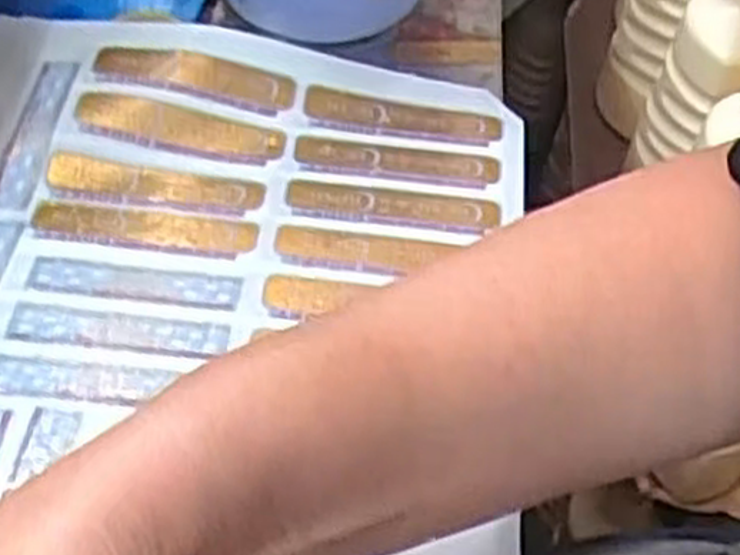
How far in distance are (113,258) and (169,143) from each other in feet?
0.22

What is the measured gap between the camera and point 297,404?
254mm

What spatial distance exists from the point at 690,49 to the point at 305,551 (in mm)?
591

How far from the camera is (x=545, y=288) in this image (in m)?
0.30

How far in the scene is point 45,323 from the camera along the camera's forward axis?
42.8 centimetres

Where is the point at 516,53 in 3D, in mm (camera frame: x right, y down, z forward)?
(167, -255, 1260)

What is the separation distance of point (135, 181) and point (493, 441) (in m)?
0.25

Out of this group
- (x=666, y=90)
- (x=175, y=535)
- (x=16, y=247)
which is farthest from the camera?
(x=666, y=90)

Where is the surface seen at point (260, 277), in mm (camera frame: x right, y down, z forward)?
(-44, 0, 452)

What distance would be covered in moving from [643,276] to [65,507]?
160 millimetres

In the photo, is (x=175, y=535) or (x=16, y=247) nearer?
(x=175, y=535)

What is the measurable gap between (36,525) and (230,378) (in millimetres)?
53

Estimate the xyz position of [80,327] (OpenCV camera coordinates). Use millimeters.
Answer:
(-110, 19, 428)

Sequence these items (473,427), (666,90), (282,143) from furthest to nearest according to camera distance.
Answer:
(666,90)
(282,143)
(473,427)

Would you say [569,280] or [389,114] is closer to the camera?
[569,280]

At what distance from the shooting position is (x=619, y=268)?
302 mm

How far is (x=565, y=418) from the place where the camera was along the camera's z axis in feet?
0.97

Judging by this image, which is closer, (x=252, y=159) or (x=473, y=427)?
(x=473, y=427)

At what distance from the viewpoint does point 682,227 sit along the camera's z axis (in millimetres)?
310

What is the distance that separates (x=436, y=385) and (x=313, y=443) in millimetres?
38

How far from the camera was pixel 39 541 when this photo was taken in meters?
0.22

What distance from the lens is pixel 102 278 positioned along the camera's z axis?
1.462 ft

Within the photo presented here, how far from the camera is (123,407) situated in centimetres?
40.8
